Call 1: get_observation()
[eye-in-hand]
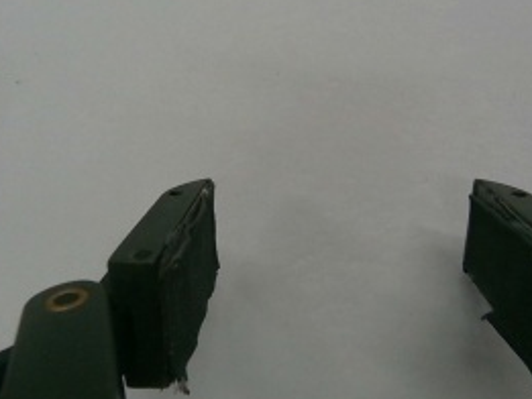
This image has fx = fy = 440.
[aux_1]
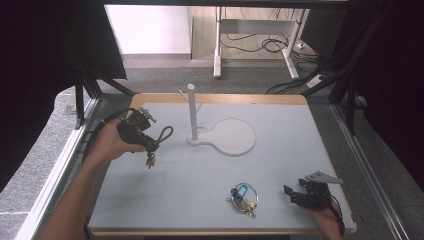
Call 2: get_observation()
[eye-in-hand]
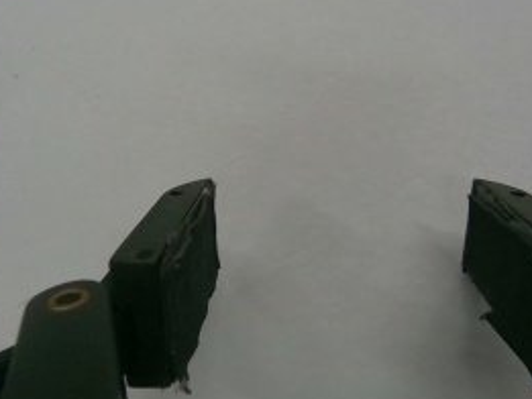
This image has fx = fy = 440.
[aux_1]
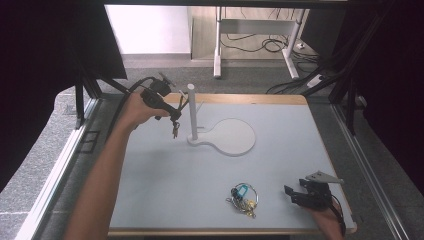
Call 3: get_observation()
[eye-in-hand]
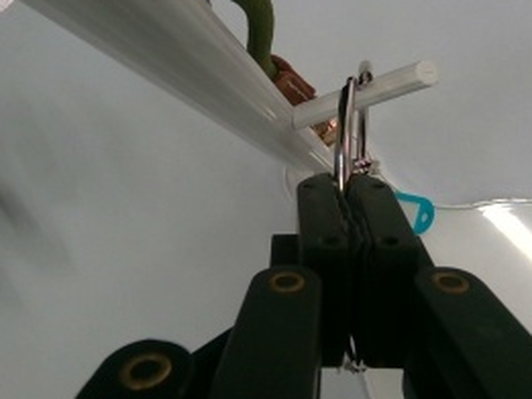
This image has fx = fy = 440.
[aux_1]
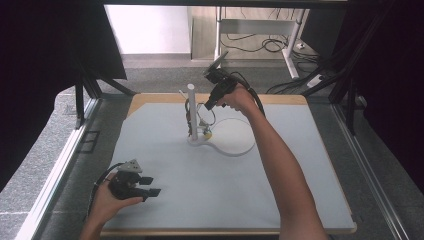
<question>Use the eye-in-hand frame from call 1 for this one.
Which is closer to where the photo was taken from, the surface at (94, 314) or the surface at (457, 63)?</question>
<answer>surface at (94, 314)</answer>
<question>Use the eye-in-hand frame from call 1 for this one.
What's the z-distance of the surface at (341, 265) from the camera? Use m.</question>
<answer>0.115</answer>
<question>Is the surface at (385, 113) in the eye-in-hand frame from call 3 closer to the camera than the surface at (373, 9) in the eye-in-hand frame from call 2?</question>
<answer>no</answer>
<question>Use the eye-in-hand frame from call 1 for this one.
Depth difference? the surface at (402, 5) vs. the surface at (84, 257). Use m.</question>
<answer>0.029</answer>
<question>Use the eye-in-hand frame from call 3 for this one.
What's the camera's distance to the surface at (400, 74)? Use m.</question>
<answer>0.114</answer>
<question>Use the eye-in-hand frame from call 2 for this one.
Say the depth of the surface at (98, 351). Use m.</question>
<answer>0.058</answer>
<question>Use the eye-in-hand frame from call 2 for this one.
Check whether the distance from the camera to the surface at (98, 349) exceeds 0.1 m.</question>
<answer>no</answer>
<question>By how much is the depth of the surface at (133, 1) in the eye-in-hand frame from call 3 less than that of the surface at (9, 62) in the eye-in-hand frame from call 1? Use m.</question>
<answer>0.093</answer>
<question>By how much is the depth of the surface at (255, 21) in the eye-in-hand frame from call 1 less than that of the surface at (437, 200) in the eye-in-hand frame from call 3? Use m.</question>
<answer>0.096</answer>
